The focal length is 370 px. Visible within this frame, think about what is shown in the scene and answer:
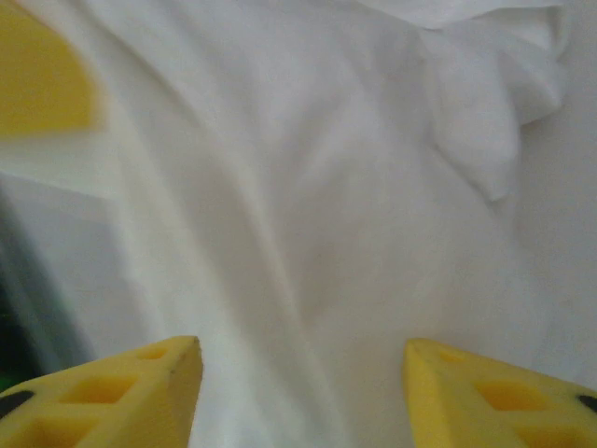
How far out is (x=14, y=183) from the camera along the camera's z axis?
0.396 metres

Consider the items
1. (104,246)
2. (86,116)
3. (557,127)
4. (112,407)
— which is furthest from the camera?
(104,246)

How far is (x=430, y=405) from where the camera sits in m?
0.078

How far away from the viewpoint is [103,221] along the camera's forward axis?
32.5 centimetres

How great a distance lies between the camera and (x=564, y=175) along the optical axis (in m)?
0.196

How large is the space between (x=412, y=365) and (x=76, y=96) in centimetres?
10.0

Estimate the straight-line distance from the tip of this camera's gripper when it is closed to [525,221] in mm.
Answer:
164

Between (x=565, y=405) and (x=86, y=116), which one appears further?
(x=86, y=116)

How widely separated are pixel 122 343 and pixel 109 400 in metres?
0.236

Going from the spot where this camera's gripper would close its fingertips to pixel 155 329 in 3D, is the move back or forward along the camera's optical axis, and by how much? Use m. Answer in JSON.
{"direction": "forward", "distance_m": 0.178}

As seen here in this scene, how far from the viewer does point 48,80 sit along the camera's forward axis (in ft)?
0.242

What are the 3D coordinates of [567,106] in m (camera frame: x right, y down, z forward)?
(0.152, -0.066, 0.204)

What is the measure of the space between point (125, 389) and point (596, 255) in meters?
0.214

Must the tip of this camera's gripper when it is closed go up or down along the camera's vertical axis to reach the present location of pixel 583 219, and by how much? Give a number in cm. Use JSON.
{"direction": "up", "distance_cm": 3.6}

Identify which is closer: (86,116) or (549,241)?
(86,116)

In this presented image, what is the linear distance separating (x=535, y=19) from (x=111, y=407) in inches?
11.26

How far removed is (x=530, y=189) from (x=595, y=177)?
1.18 inches

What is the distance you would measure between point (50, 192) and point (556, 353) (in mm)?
431

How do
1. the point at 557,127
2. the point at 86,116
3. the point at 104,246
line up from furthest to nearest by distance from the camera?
the point at 104,246 > the point at 557,127 > the point at 86,116

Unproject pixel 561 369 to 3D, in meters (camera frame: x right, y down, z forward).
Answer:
(0.127, 0.070, 0.175)

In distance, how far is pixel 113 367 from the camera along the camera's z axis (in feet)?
0.242

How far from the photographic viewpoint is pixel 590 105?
0.200 metres

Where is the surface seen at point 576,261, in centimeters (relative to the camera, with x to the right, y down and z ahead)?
(14.1, 1.9, 18.4)

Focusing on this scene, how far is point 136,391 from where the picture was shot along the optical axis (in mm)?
66

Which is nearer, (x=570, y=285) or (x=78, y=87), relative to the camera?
(x=78, y=87)

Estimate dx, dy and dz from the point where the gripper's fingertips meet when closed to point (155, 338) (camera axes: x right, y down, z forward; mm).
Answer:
(-106, 51, 176)

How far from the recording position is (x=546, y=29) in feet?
0.717
